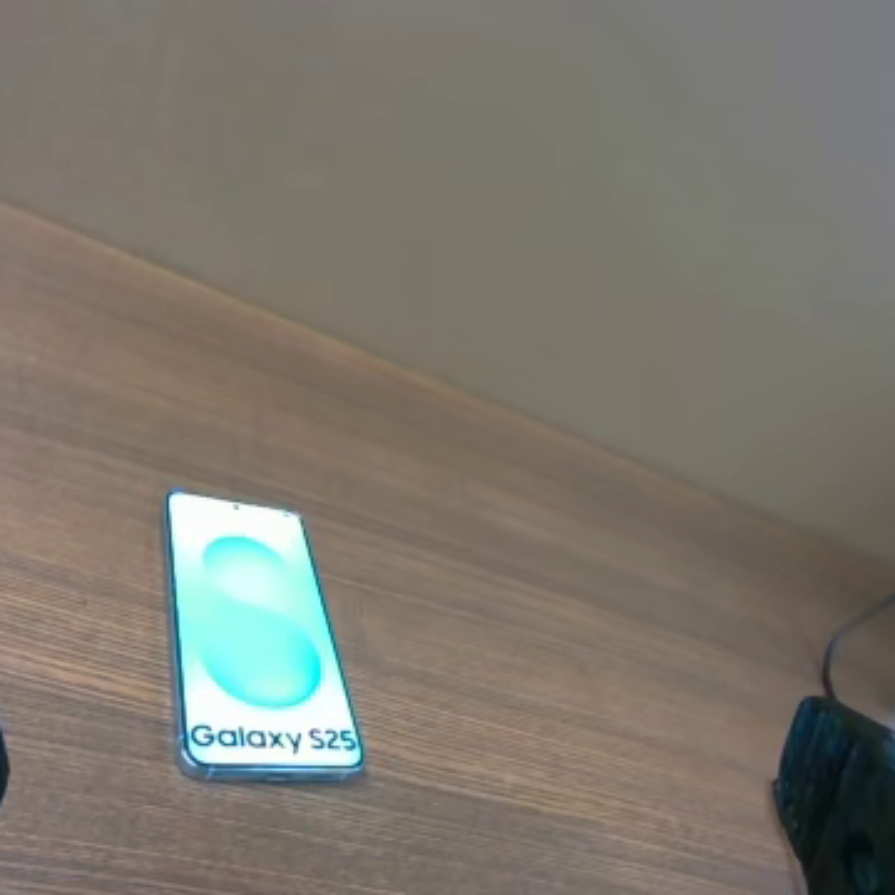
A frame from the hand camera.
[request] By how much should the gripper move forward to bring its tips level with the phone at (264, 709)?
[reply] 15.9 cm
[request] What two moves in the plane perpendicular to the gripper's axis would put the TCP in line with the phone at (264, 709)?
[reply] left: 5.3 cm, then down: 15.0 cm
